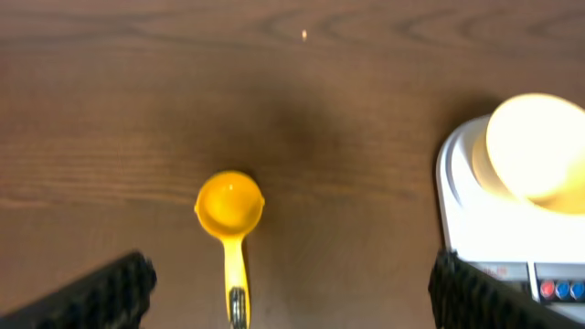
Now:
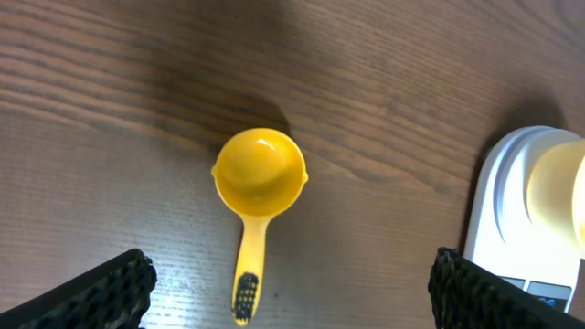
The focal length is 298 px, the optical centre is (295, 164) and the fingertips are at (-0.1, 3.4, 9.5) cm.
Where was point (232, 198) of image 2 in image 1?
[212, 226]
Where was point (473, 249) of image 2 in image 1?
[449, 237]
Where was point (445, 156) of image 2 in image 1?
[399, 168]
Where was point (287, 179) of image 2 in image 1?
[252, 206]
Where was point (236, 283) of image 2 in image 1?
[227, 298]
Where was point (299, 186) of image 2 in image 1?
[260, 208]
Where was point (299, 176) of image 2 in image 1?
[258, 201]
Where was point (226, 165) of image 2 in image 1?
[203, 203]
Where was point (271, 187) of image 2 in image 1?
[239, 213]
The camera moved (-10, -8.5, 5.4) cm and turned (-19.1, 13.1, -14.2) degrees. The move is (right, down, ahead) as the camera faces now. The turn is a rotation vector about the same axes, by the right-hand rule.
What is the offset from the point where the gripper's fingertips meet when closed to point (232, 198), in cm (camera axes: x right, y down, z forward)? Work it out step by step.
Same point in image 1: (212, 226)
Lens distortion: small
Without the rotation = (212, 226) rotated by (19.1, -13.1, 14.2) degrees = (131, 94)
Disparity in y = 94 - 198 = -104 px
Pixels from centre = 94 - 164 = -70 px
Depth = (focal length · move down - pixels from centre · move ahead) / disparity = (298 · (-8.5) - (-70) · 5.4) / (-104) = (-2533 - (-378)) / (-104) = -2155 / (-104) = 20.7 cm
Right of the camera = (x - centre x) · depth / focal length = (232 - 295) · 20.7 / 298 = -4.4 cm
Down from the camera = (y - centre y) · depth / focal length = (198 - 164) · 20.7 / 298 = 2.4 cm
From the fingertips = (right, down, depth) - fingertips = (-4.4, 2.4, 20.7) - (-0.1, 3.4, 9.5) = (-4.3, -1.0, 11.2) cm
Between the fingers? no
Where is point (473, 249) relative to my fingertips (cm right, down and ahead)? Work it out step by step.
Same point in image 1: (449, 237)
Lens distortion: small
Without the rotation = (449, 237) rotated by (19.1, -13.1, 14.2) degrees = (359, 159)
Disparity in x = 359 - 473 = -114 px
Pixels from centre = 359 - 295 = 64 px
Depth = (focal length · move right - pixels from centre · move ahead) / disparity = (298 · (-10) - 64 · 5.4) / (-114) = (-2980 - 345.6) / (-114) = -3325.6 / (-114) = 29.2 cm
Right of the camera ≈ 17.6 cm
Down from the camera ≈ 8.5 cm
From the fingertips = (right, down, depth) - fingertips = (17.6, 8.5, 29.2) - (-0.1, 3.4, 9.5) = (17.7, 5.1, 19.7) cm
Between the fingers? no
